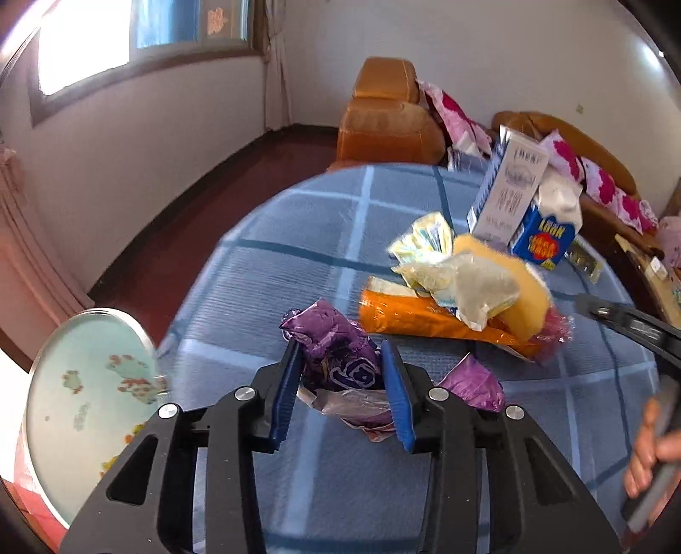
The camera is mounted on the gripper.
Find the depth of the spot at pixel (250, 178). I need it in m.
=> 1.670
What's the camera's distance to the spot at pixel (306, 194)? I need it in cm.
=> 29.5
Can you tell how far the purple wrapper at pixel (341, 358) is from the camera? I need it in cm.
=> 11.2
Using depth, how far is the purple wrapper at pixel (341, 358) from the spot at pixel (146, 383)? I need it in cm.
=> 30.7
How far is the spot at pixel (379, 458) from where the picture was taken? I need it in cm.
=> 12.4
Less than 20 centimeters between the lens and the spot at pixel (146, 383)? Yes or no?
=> No
